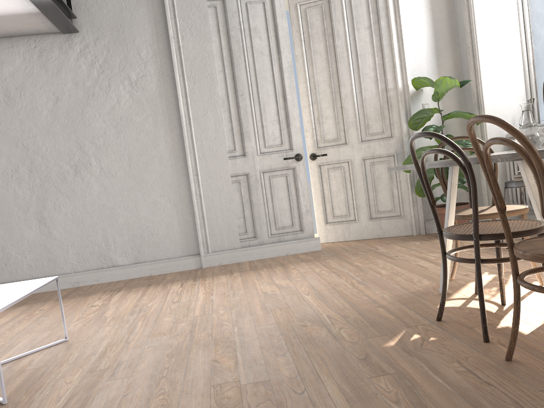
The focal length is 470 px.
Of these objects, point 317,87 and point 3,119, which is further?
point 317,87

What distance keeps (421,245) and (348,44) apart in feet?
7.51

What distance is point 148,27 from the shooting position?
463 centimetres

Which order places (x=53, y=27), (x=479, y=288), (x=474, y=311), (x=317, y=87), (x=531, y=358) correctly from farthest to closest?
1. (x=317, y=87)
2. (x=53, y=27)
3. (x=474, y=311)
4. (x=479, y=288)
5. (x=531, y=358)

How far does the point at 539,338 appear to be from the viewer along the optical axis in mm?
1957

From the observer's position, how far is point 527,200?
4.38 metres

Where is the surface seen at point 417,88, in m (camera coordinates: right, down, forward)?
(1.52, -1.25, 4.91)

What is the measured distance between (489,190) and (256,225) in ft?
7.89

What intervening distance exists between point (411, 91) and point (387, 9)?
0.89 meters

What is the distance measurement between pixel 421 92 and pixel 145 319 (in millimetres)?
3649

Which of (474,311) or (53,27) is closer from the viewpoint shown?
(474,311)

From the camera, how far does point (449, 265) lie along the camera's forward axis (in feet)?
8.82

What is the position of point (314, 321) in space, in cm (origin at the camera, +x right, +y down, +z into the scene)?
(23, 62, 257)

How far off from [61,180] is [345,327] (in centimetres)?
339

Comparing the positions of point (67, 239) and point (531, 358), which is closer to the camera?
point (531, 358)

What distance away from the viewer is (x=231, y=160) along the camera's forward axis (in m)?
4.81

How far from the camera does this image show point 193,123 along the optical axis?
15.5 feet

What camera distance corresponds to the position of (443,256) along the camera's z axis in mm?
2258

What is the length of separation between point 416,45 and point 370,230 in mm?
2022

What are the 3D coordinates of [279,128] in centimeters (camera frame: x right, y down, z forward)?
(8, -83, 488)

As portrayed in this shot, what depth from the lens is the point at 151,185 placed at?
15.4ft

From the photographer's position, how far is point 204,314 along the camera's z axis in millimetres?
3016

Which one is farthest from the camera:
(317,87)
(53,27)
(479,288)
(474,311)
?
(317,87)
